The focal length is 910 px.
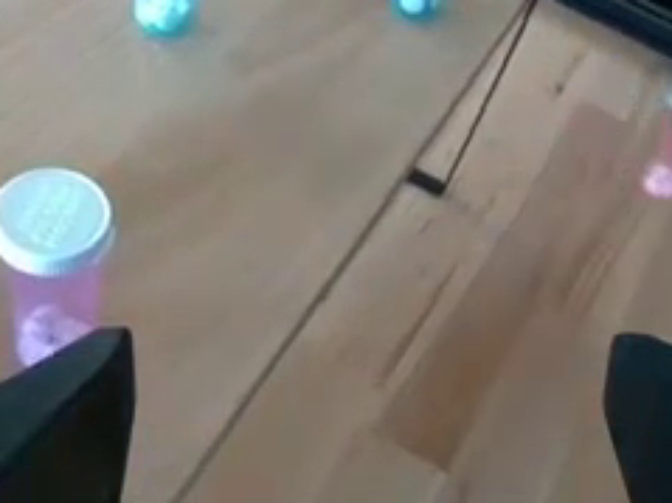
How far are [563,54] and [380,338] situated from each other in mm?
278

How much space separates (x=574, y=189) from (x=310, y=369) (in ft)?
0.688

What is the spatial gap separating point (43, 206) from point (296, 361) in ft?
0.796

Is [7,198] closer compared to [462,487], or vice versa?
[7,198]

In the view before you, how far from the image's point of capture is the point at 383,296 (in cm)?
46.8

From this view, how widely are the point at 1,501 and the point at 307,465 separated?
0.346 metres

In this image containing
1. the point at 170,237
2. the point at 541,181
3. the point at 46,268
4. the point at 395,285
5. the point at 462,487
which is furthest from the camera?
the point at 541,181

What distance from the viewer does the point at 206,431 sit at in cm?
24.4

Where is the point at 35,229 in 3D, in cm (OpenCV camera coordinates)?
(-6.7, -0.5, 20.1)

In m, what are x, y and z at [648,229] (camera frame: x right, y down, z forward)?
(0.181, -0.013, 0.535)

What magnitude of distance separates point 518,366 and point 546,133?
0.576 feet

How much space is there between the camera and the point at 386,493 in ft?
1.326

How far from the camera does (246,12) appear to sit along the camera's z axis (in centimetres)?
34.9

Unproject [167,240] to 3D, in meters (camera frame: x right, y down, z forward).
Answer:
(-0.052, -0.004, 0.278)

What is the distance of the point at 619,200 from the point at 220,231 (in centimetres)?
33.2

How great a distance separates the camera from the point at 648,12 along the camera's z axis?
642 millimetres

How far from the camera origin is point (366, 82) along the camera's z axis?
339mm

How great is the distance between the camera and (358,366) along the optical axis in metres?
0.440

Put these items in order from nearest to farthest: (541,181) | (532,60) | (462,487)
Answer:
(462,487), (541,181), (532,60)

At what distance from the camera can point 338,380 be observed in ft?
1.421

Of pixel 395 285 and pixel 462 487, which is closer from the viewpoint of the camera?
pixel 462 487

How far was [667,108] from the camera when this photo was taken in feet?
1.991

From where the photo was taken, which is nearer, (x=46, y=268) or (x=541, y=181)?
(x=46, y=268)
